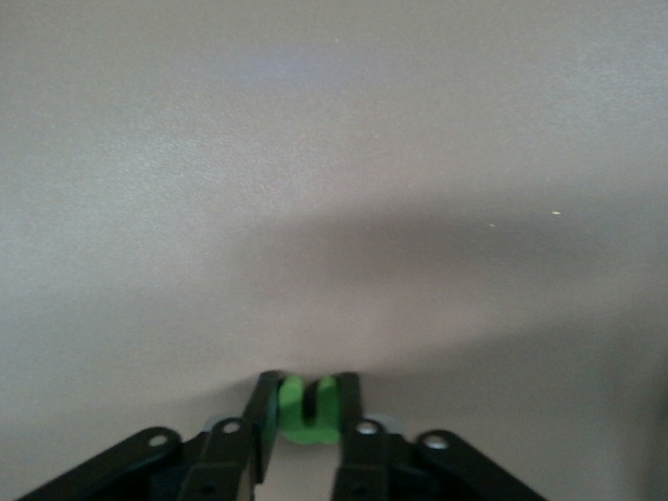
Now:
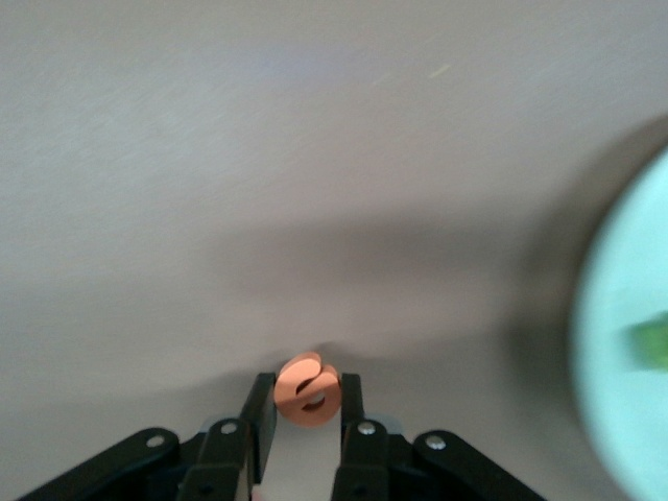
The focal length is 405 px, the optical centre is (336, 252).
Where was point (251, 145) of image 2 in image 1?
[350, 301]
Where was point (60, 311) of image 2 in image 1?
hidden
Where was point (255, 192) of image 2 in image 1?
[355, 348]
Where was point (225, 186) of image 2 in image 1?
[324, 342]
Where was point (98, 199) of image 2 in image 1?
[197, 359]
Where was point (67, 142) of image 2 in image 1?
[165, 305]
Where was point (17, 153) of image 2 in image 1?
[119, 318]
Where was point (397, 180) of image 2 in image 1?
[506, 329]
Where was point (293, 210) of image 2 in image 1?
[396, 364]
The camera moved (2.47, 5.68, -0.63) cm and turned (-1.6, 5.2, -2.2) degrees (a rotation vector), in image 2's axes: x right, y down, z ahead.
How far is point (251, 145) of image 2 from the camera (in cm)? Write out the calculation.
Same point in image 1: (350, 301)
Lens distortion: small
Without the rotation = (350, 301) rotated by (1.6, -5.2, 2.2) degrees = (312, 289)
Parallax in y = 289 - 145 = 144 px
Pixels from centre = 289 - 252 = 37 px
Depth = (focal length * move down - pixels from centre * move ahead) / parallax = (405 * 5.68 - 37 * (-0.63)) / 144 = (2300.4 - (-23.31)) / 144 = 2323.71 / 144 = 16.1 cm
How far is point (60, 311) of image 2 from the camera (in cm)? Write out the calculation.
Same point in image 1: hidden, so can't triangulate
Depth by eye ~ 16.6 cm
